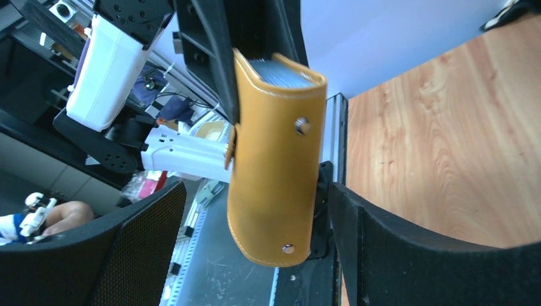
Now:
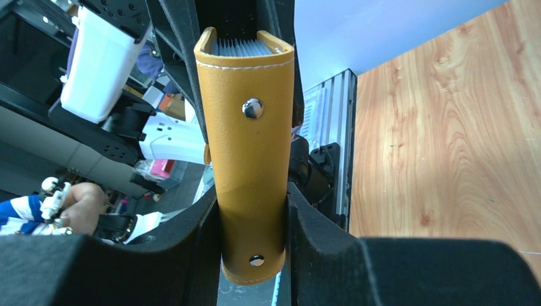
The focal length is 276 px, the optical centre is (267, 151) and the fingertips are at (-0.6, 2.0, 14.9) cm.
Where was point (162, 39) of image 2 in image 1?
[188, 41]
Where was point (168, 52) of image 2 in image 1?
[192, 53]
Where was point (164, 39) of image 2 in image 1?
[191, 41]
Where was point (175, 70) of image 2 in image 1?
[196, 70]
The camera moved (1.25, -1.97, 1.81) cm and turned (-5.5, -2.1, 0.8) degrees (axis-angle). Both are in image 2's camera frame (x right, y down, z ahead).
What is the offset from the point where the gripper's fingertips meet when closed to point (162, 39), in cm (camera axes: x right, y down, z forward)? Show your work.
In image 1: (188, 41)
Lens distortion: small
With the camera's turn undone = (188, 41) rotated by (5.5, 2.1, -0.8) degrees = (194, 11)
Shift in x = 194 − 162 = 32 px
Pixels from centre = 194 − 267 = -73 px
Depth = (focal length × move right − pixels from centre × move ahead) / shift = (276 × 1.25 − (-73) × 1.81) / 32 = (345 − (-132.13)) / 32 = 477.13 / 32 = 14.9 cm
Right of the camera = (x − centre x) × depth / focal length = (162 − 267) × 14.9 / 276 = -5.7 cm
Down from the camera = (y − centre y) × depth / focal length = (39 − 151) × 14.9 / 276 = -6.0 cm
From the fingertips = (right, down, depth) − fingertips = (-5.7, -6.0, 14.9) − (-0.6, 2.0, 14.9) = (-5.1, -8.0, 0.0) cm
Between the fingers? no
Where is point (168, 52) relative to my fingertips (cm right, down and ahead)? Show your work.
In image 1: (192, 53)
Lens distortion: small
With the camera's turn undone = (192, 53) rotated by (5.5, 2.1, -0.8) degrees = (198, 24)
Shift in x = 198 − 168 = 30 px
Pixels from centre = 198 − 267 = -69 px
Depth = (focal length × move right − pixels from centre × move ahead) / shift = (276 × 1.25 − (-69) × 1.81) / 30 = (345 − (-124.89)) / 30 = 469.89 / 30 = 15.7 cm
Right of the camera = (x − centre x) × depth / focal length = (168 − 267) × 15.7 / 276 = -5.6 cm
Down from the camera = (y − centre y) × depth / focal length = (52 − 151) × 15.7 / 276 = -5.6 cm
From the fingertips = (right, down, depth) − fingertips = (-5.6, -5.6, 15.7) − (-0.6, 2.0, 14.9) = (-5.0, -7.6, 0.8) cm
Between the fingers? no
